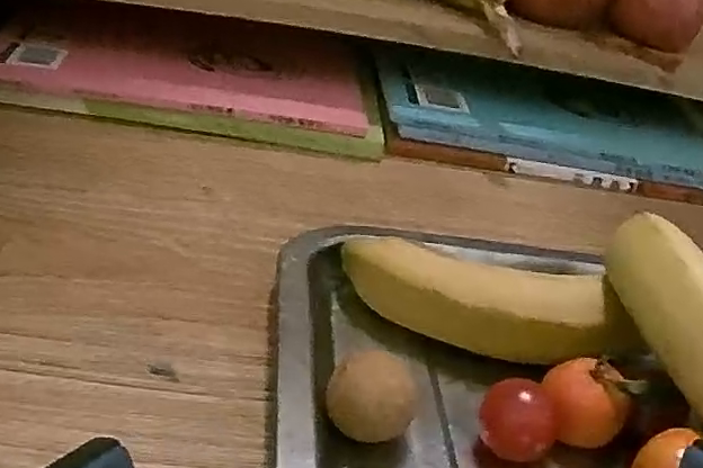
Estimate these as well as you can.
(1) In this image, is the small red tomato seen at [512, 414] narrower than 4 centimeters?
Solution: yes
